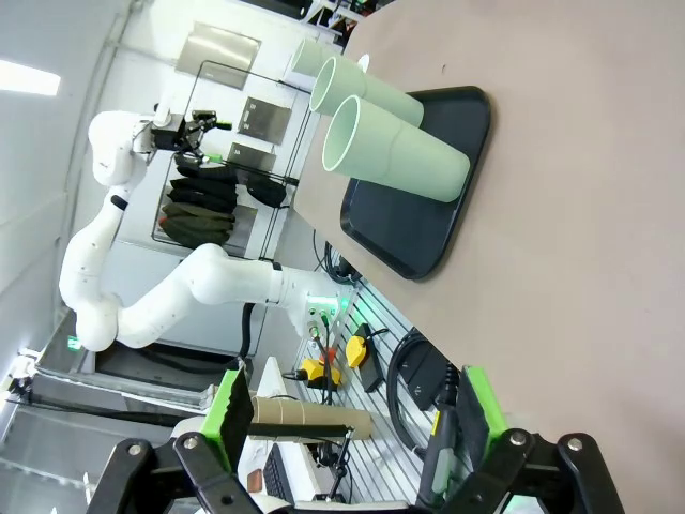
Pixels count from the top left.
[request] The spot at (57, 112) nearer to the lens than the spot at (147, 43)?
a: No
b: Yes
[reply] b
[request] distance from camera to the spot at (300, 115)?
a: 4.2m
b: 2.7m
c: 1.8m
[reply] a
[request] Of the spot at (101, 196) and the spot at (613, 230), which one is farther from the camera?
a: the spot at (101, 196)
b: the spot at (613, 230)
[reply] a
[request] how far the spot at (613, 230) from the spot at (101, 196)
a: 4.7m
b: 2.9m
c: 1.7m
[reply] a
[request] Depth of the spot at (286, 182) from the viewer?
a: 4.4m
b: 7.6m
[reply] a
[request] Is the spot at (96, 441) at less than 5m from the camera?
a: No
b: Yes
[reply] b
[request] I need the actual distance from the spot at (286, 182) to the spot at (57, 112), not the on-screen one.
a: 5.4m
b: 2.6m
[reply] b
